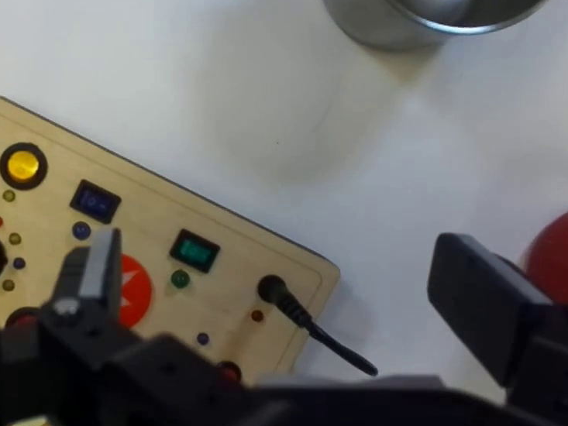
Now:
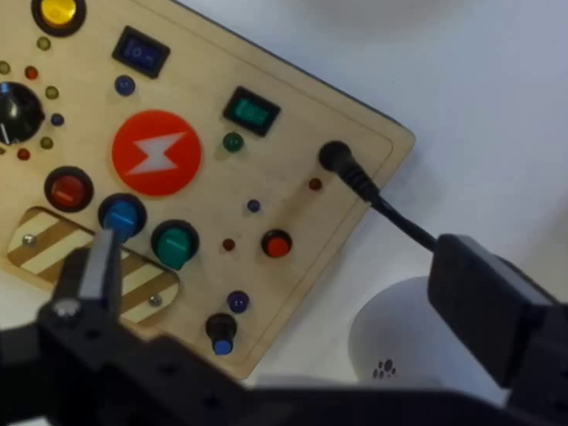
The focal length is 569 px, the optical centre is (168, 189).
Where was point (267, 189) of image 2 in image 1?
[214, 322]
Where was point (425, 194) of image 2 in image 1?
[358, 326]
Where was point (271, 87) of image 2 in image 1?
[211, 229]
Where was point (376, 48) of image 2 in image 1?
[299, 194]
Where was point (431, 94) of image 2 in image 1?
[350, 232]
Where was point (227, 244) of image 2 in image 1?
hidden
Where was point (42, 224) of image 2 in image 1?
hidden
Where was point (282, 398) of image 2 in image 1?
on the gripper
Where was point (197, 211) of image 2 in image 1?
hidden
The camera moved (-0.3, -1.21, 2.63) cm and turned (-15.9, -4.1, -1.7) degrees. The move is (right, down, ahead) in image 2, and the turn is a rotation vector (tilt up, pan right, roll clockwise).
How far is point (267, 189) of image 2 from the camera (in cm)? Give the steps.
In image 1: (214, 322)
Lens distortion: small
With the camera's turn undone = (214, 322) rotated by (15.9, 4.1, 1.7) degrees = (252, 164)
Shift in y = 164 - 189 = -25 px
Pixels from centre = 164 - 189 = -25 px
Depth = (focal length · move down - pixels from centre · move ahead) / shift = (569 · (-1.21) - (-25) · 2.63) / (-25) = (-688.49 - (-65.75)) / (-25) = -622.74 / (-25) = 24.9 cm
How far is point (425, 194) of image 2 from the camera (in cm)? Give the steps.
In image 1: (358, 326)
Lens distortion: small
With the camera's turn undone = (358, 326) rotated by (15.9, 4.1, 1.7) degrees = (397, 173)
Shift in x = 397 - 425 = -28 px
Pixels from centre = 397 - 168 = 229 px
Depth = (focal length · move right - pixels from centre · move ahead) / shift = (569 · (-0.3) - 229 · 2.63) / (-28) = (-170.7 - 602.27) / (-28) = -772.97 / (-28) = 27.6 cm
